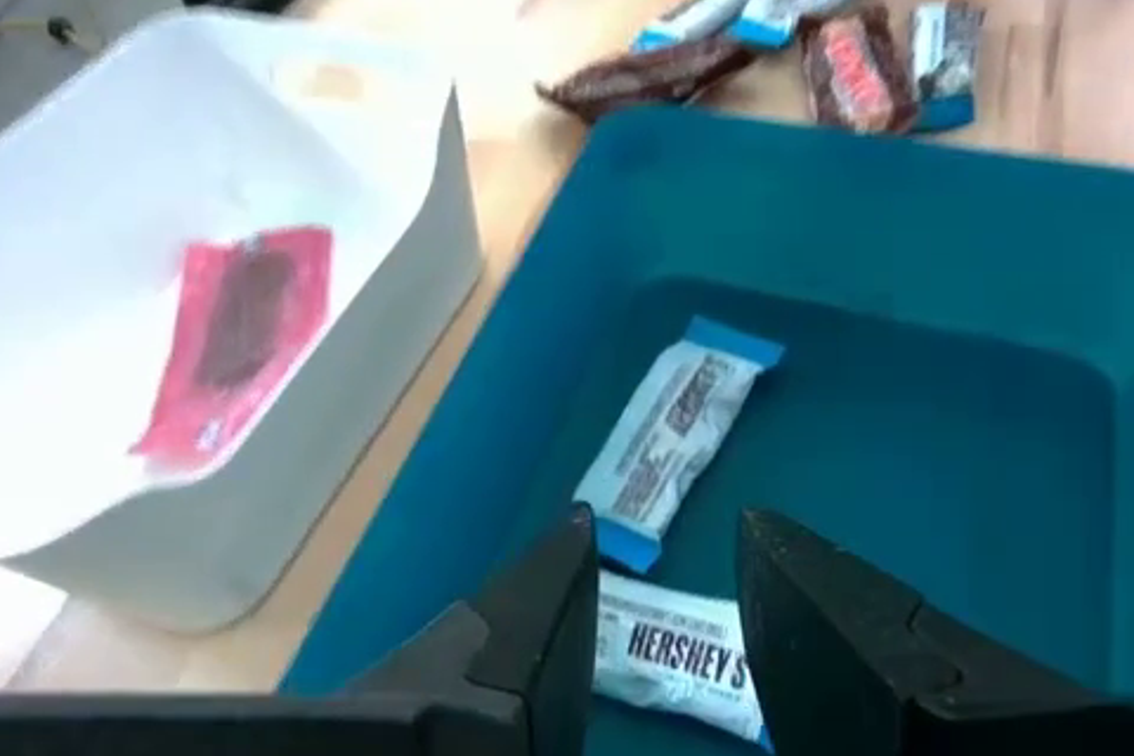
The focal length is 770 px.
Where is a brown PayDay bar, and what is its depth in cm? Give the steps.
Position in the image: (667, 74)
Edges: (546, 100), (752, 58)
Apparent span = sqrt((752 - 546)^2 + (100 - 58)^2) = 210 px
Real span: about 9.5 cm
Distance from the camera = focal length * real span / apparent span = 770 * 9.5 / 210 = 34.8 cm
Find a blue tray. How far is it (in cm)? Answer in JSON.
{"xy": [1019, 419], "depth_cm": 24.0}
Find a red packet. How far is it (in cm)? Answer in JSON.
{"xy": [251, 313], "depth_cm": 29.1}
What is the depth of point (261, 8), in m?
0.428
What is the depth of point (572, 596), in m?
0.078
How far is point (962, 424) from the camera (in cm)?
24.1
